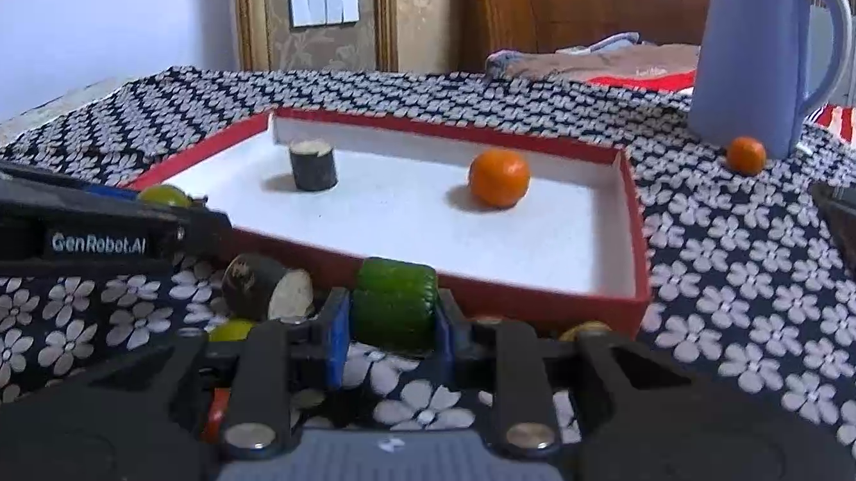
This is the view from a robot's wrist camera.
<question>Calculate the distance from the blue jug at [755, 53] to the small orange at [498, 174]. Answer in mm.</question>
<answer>369 mm</answer>
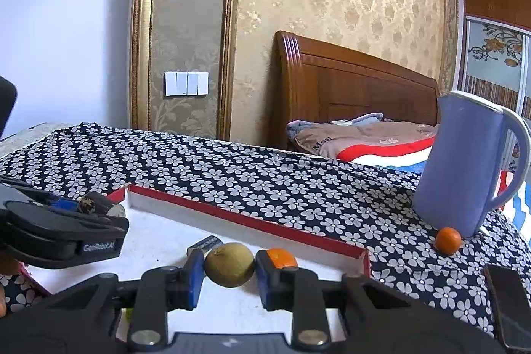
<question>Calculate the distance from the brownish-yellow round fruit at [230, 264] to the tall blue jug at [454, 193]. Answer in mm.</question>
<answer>440 mm</answer>
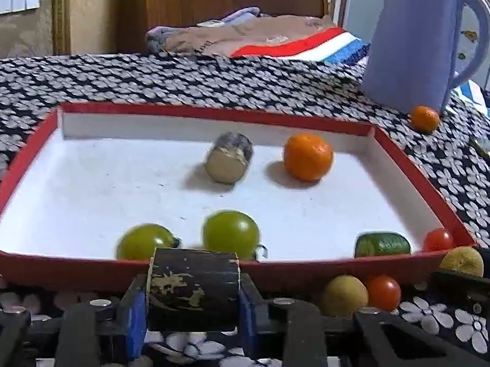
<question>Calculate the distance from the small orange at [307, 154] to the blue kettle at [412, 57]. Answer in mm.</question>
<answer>363 mm</answer>
